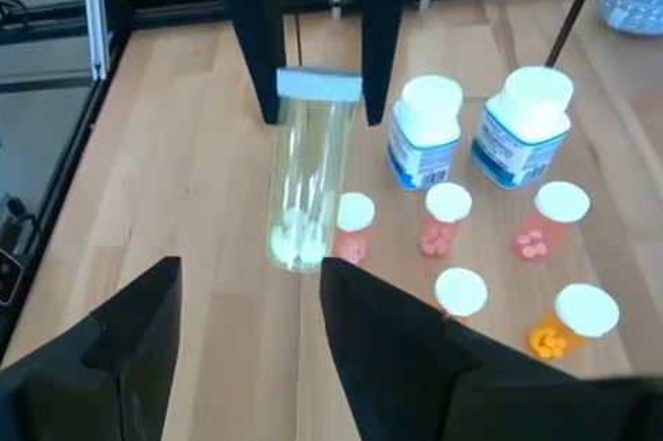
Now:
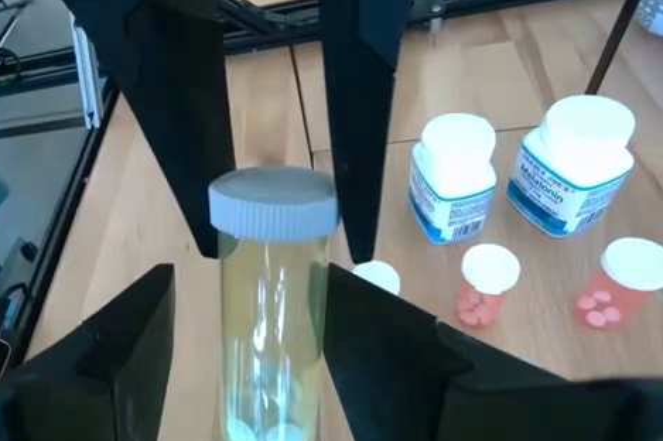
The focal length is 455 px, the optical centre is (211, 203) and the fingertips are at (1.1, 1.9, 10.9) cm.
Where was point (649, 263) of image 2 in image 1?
[572, 201]
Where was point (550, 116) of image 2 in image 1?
[508, 82]
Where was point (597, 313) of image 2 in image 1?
[530, 247]
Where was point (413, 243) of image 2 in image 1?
[388, 189]
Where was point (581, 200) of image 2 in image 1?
[527, 154]
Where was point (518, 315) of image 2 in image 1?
[467, 246]
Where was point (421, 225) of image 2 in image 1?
[396, 173]
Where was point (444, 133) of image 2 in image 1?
[422, 90]
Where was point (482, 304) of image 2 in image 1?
[440, 237]
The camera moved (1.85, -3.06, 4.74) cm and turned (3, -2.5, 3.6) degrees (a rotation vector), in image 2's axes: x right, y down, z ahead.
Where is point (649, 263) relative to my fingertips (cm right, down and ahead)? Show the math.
Same point in image 1: (572, 201)
Lens distortion: small
Corrected for the turn = (572, 201) rotated by (-3, 2.5, -3.6) degrees = (605, 201)
Shift in y = 201 − 263 = -62 px
Pixels from centre = 201 − 203 = -2 px
Depth = (focal length × move down − pixels from centre × move ahead) ÷ shift = (455 × (-3.06) − (-2) × 4.74) ÷ (-62) = (-1392.3 − (-9.48)) ÷ (-62) = -1382.82 ÷ (-62) = 22.3 cm
Right of the camera ≈ 21.8 cm
Down from the camera ≈ 3.0 cm
Offset = (right, down, depth) − fingertips = (21.8, 3.0, 22.3) − (1.1, 1.9, 10.9) = (20.7, 1.1, 11.4) cm
Between the fingers? no
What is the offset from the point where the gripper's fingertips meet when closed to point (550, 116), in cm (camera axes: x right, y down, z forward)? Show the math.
Same point in image 1: (508, 82)
Lens distortion: small
Corrected for the turn = (508, 82) rotated by (-3, 2.5, -3.6) degrees = (525, 85)
Shift in y = 85 − 116 = -31 px
Pixels from centre = 85 − 203 = -118 px
Depth = (focal length × move down − pixels from centre × move ahead) ÷ shift = (455 × (-3.06) − (-118) × 4.74) ÷ (-31) = (-1392.3 − (-559.32)) ÷ (-31) = -832.98 ÷ (-31) = 26.9 cm
Right of the camera ≈ 20.4 cm
Down from the camera ≈ -5.2 cm
Offset = (right, down, depth) − fingertips = (20.4, -5.2, 26.9) − (1.1, 1.9, 10.9) = (19.3, -7.1, 16.0) cm
Between the fingers? no
